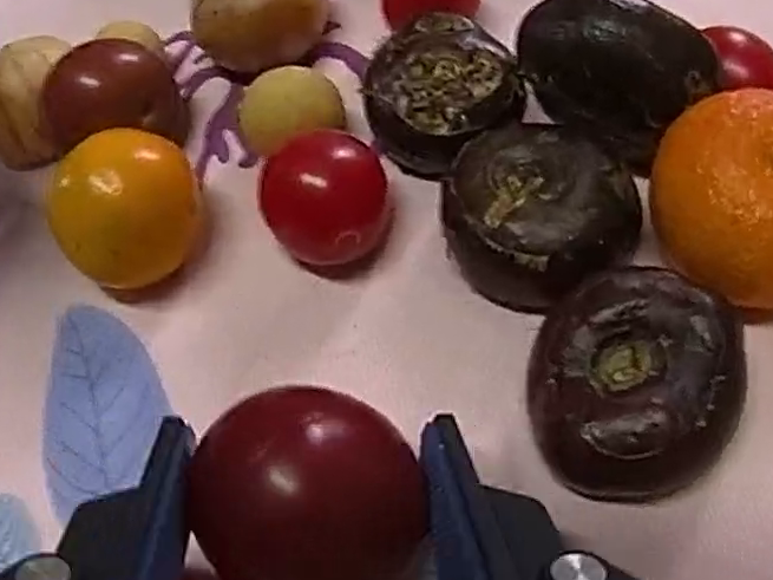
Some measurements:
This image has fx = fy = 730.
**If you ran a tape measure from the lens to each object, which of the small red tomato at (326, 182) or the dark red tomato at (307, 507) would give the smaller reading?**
The dark red tomato.

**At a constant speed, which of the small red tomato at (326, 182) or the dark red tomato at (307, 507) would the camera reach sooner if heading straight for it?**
The dark red tomato.

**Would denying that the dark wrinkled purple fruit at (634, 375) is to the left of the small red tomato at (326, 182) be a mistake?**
No.

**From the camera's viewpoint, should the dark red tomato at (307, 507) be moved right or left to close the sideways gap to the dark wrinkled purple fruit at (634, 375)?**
Right.

